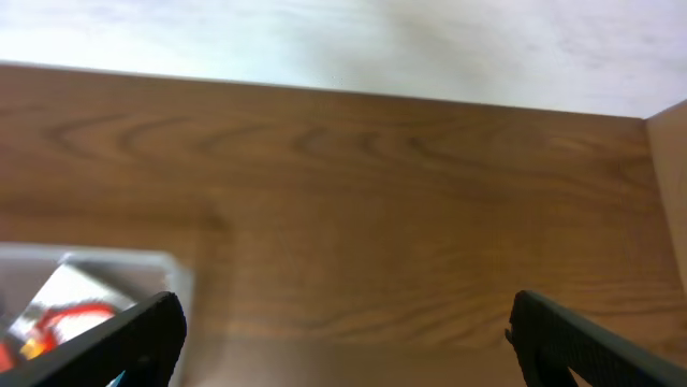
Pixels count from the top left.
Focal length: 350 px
(1) So how far away from us is the surface at x=100, y=211 in this picture, in cm?
Solution: Around 45.4 centimeters.
(2) I'd like the distance from the camera to the surface at x=582, y=290. (Unit: cm)
Solution: Around 47.1 centimeters.
(3) which is deeper the surface at x=441, y=347 or the surface at x=331, y=129
Solution: The surface at x=331, y=129.
(4) The surface at x=49, y=275: more than 20 centimeters from the lens or not?
Solution: Yes.
(5) What's the distance between the surface at x=556, y=248 and the surface at x=331, y=129, in cm?
Solution: Around 36.2 centimeters.
(6) what depth is the surface at x=560, y=243 at
(Unit: cm)
Solution: Around 48.8 centimeters.
(7) What's the depth of the surface at x=556, y=248 in this frame, in cm?
Solution: Around 48.6 centimeters.
